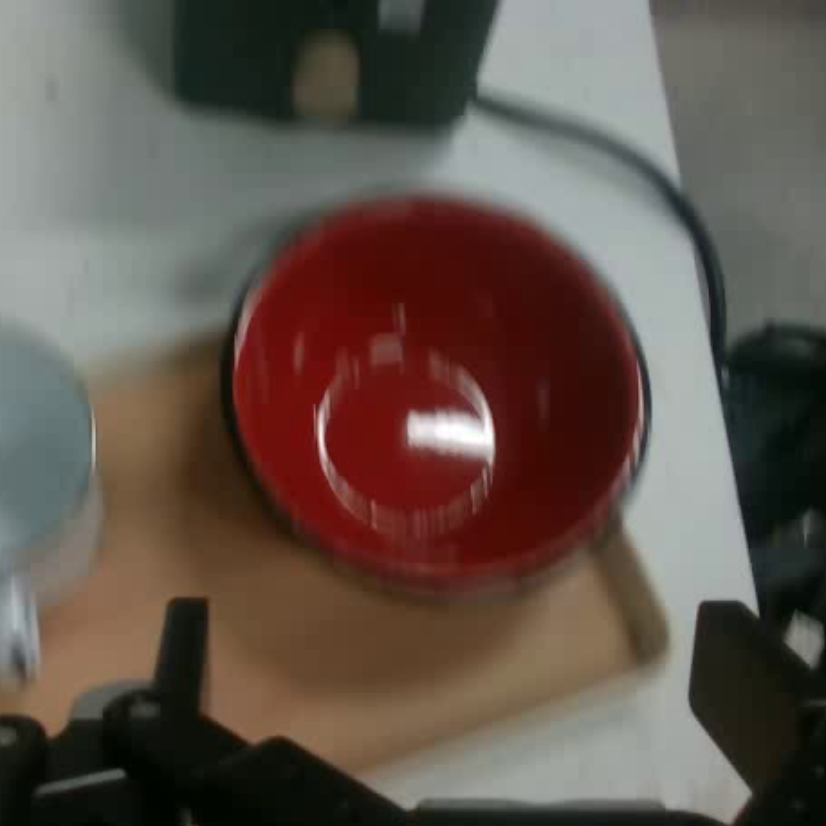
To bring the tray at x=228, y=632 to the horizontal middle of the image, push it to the right.
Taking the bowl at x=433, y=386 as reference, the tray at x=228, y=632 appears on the left side in the photo.
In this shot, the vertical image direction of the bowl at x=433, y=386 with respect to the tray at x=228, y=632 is up.
